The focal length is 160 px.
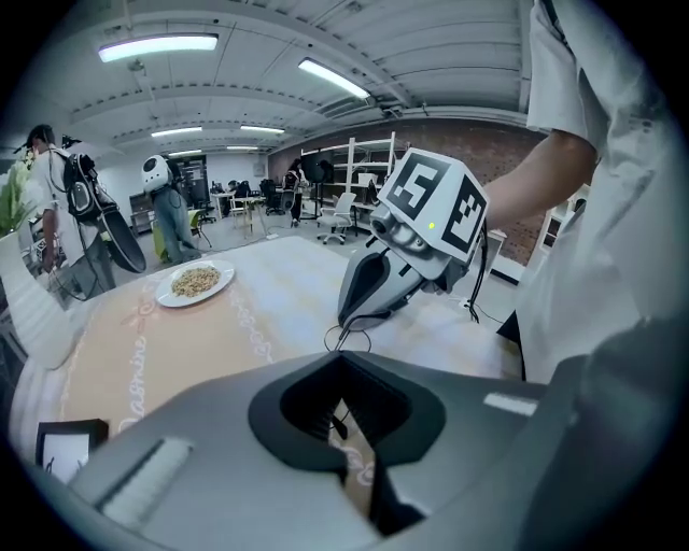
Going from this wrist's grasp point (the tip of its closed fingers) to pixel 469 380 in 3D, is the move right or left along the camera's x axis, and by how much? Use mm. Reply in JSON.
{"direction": "right", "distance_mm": 45}

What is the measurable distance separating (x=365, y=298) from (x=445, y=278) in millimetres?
81

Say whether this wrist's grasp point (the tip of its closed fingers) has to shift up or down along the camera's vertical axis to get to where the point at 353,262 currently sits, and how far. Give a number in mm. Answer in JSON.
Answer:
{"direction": "up", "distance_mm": 65}

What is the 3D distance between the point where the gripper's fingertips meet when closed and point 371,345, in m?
0.081

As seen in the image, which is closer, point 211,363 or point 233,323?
point 211,363

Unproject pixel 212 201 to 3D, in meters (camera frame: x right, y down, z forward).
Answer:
(-4.072, -2.225, 4.169)

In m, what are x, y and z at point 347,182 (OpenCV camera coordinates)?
(0.169, -2.003, 3.378)

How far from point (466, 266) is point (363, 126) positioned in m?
4.737

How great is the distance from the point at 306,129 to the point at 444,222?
19.304ft

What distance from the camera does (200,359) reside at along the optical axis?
132 millimetres

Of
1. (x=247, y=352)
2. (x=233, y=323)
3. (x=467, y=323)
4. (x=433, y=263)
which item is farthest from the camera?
(x=467, y=323)

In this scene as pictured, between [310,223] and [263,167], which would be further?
[263,167]

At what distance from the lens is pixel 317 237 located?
308.8cm

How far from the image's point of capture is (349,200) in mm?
2776

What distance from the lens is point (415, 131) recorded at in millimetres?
2563

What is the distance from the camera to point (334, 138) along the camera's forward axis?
377.1 cm

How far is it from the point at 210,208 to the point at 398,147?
214.75 inches

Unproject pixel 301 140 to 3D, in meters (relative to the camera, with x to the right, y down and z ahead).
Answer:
(-1.201, -4.175, 4.267)

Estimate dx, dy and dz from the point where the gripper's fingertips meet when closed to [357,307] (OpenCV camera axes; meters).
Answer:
(0.012, -0.014, 0.061)

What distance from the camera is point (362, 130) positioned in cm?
325.5

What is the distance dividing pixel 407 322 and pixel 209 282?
1.066 ft

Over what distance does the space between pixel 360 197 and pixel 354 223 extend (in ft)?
2.569

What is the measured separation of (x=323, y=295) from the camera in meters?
0.255

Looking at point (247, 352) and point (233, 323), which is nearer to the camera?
point (247, 352)

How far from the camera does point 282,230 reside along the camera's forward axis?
3401 mm

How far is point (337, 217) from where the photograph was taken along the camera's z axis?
2.827 metres

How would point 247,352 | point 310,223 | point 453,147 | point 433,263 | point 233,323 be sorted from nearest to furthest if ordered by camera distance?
point 433,263
point 247,352
point 233,323
point 453,147
point 310,223
